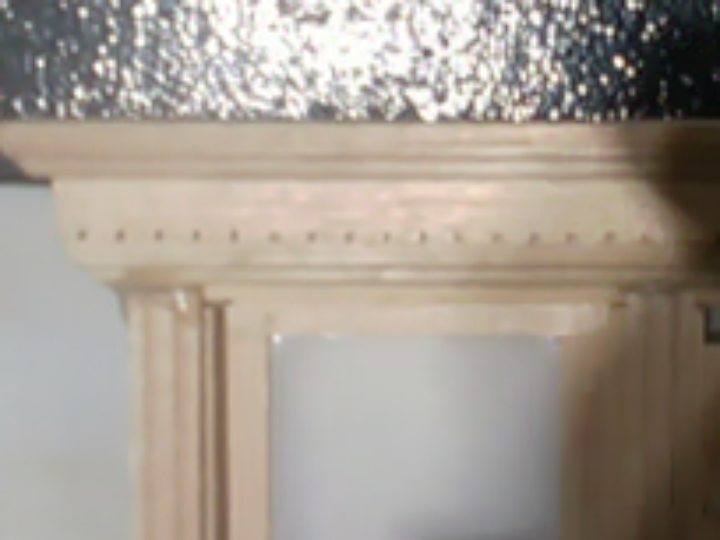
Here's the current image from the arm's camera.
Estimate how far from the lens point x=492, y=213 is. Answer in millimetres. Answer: 198 mm from the camera.
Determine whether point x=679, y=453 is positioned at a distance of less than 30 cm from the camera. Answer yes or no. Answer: yes
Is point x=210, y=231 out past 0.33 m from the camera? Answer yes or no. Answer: no
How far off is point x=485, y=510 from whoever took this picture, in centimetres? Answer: That's 22.1 cm.
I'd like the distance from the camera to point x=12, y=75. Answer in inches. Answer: Roughly 8.6 in.
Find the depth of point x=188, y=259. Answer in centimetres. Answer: Its depth is about 20.6 cm.
